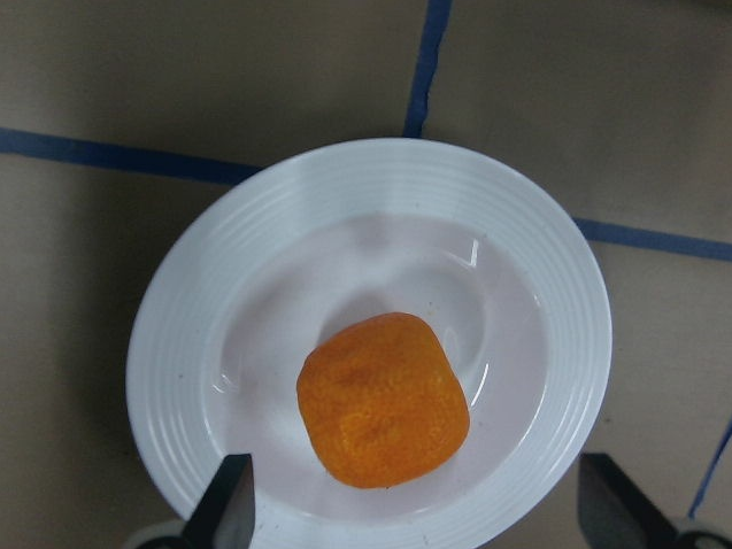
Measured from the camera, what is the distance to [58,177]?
0.223m

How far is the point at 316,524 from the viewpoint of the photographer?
0.269 m

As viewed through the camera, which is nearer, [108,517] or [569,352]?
[569,352]

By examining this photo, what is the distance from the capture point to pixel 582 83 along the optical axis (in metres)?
0.248

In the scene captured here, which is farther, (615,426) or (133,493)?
(615,426)

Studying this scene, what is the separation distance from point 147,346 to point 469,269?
14.4cm

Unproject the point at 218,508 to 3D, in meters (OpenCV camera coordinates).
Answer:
(-0.033, 0.052, 0.118)

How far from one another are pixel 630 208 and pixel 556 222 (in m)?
0.068

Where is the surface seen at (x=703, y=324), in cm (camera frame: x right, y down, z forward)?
(19.5, 2.9, 30.6)

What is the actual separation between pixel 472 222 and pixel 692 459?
24.3cm

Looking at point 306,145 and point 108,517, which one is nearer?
point 306,145

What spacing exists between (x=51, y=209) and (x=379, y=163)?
141 millimetres

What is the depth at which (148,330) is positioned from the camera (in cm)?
21.4

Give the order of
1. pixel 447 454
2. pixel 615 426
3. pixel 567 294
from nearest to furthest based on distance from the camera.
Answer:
pixel 447 454 → pixel 567 294 → pixel 615 426

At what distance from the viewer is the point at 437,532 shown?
0.284 metres

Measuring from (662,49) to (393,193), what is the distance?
0.150 m

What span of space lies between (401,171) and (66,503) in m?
0.239

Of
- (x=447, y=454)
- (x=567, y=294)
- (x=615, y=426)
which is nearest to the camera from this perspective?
(x=447, y=454)

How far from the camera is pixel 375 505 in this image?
27.8 centimetres

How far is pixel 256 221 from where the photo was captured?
21.0cm

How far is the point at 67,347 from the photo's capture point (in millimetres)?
247

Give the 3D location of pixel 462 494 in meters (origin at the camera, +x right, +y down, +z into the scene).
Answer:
(0.051, 0.117, 0.283)

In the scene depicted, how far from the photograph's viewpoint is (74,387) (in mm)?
254
